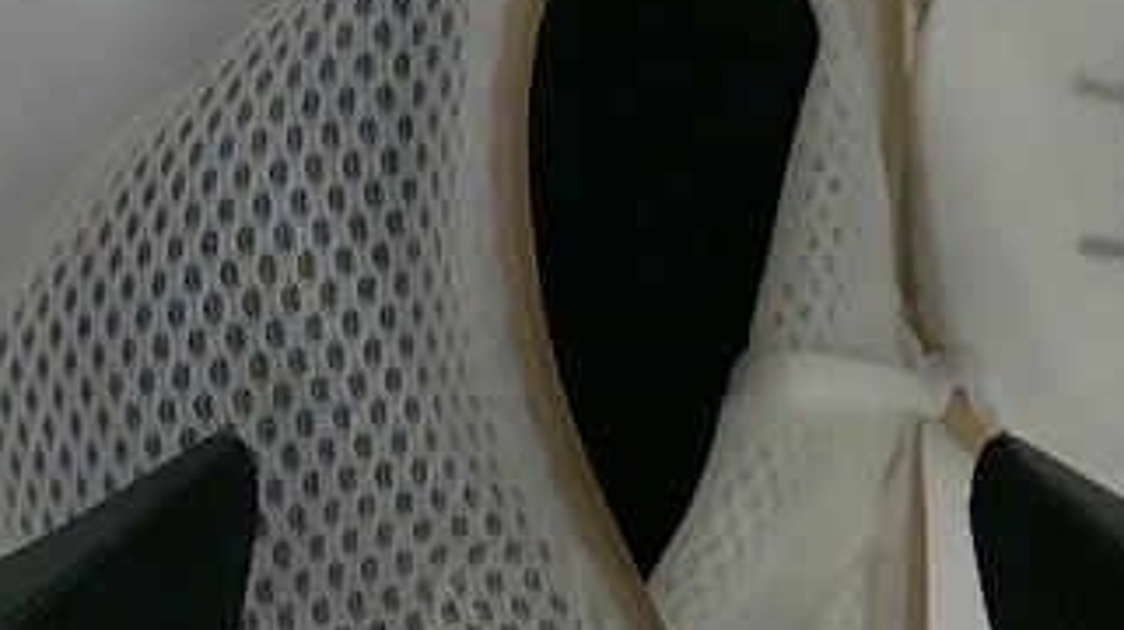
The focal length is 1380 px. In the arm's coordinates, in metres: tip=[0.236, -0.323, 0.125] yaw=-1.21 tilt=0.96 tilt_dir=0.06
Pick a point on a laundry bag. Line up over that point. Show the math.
Laundry bag: at (358, 488)
Spot straight below the gripper: (588, 482)
Gap right in the image ≈ -0.021 m
Gap up in the image ≈ -0.003 m
Image right, in the arm's axes = (cos(yaw), sin(yaw)) = (cos(-1.21), sin(-1.21)) = (0.353, -0.936)
Image up, in the arm's axes = (-sin(yaw), cos(yaw)) = (0.936, 0.353)
Move = gap right · image right + gap up · image up = -0.021 · (0.353, -0.936) + (-0.003) · (0.936, 0.353) = (-0.010, 0.019) m
Target = tip + move = (0.236, -0.323) + (-0.010, 0.019) = (0.226, -0.304) m
Distance to move = √((-0.010)² + 0.019²) = 0.021 m
Lined up before the move (within 0.02 m)? 0.021 ≥ 0.02, so no
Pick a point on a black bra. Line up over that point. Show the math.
Black bra: at (656, 173)
Spot straight below the gripper: (588, 482)
Gap right in the image ≈ 0.031 m
Gap up in the image ≈ 0.043 m
Image right, in the arm's axes = (cos(yaw), sin(yaw)) = (cos(-1.21), sin(-1.21)) = (0.353, -0.936)
Image up, in the arm's axes = (-sin(yaw), cos(yaw)) = (0.936, 0.353)
Move = gap right · image right + gap up · image up = 0.031 · (0.353, -0.936) + 0.043 · (0.936, 0.353) = (0.051, -0.014) m
Target = tip + move = (0.236, -0.323) + (0.051, -0.014) = (0.287, -0.337) m
Distance to move = √(0.051² + (-0.014)²) = 0.053 m
Lined up before the move (within 0.02 m)? 0.053 ≥ 0.02, so no
